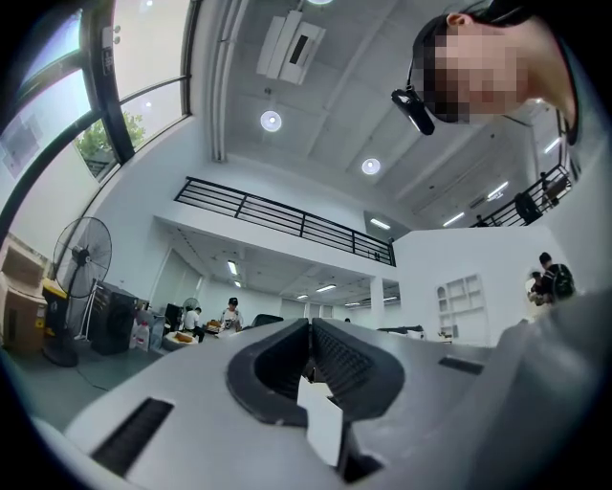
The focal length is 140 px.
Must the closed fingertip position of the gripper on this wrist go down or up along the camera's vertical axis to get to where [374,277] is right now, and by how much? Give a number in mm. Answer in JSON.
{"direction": "down", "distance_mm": 769}

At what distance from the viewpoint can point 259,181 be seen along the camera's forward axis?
11.836ft

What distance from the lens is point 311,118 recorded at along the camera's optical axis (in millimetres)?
3389

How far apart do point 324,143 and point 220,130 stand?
10.147 ft

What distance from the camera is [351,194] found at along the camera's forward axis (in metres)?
4.512

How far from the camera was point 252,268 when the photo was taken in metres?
4.337

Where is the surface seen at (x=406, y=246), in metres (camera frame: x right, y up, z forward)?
(2.874, -0.046, 3.683)

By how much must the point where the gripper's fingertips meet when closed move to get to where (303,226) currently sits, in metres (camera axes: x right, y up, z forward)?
(-0.094, 0.496, 3.300)

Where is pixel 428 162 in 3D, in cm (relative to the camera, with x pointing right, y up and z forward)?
(441.5, 300.6, 388.2)

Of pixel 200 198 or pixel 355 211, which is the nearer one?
pixel 200 198

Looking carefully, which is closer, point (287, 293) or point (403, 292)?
point (403, 292)

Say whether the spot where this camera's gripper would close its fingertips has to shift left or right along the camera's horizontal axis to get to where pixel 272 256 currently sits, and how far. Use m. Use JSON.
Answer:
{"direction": "left", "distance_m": 0.869}

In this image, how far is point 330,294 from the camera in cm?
582.8

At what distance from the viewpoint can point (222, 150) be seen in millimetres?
3186

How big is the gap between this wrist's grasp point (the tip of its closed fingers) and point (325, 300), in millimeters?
7268

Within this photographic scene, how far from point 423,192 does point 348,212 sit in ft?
12.732

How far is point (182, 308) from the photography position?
320.1 centimetres

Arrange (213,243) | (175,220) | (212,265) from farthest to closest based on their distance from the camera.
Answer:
(212,265) > (213,243) > (175,220)

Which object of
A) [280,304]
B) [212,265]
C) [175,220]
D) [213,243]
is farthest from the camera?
[280,304]

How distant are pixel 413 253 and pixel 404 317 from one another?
172.5 centimetres

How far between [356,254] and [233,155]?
4332 millimetres

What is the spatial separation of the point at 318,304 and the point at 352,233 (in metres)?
4.931

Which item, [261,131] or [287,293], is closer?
[261,131]

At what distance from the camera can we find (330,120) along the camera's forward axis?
11.324 feet

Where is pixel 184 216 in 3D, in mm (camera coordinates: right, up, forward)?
(-2456, 562, 2341)

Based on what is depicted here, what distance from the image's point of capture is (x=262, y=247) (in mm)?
2724

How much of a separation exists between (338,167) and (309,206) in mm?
2262
